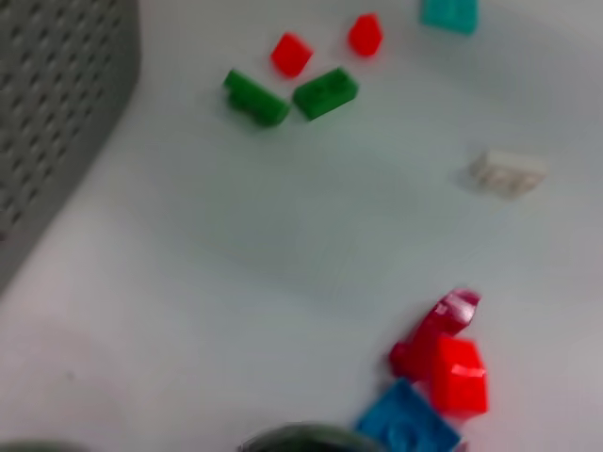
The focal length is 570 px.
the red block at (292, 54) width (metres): 0.018
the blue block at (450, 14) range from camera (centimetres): 34.2
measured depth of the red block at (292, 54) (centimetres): 30.0
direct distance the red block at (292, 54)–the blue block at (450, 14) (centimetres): 10.8
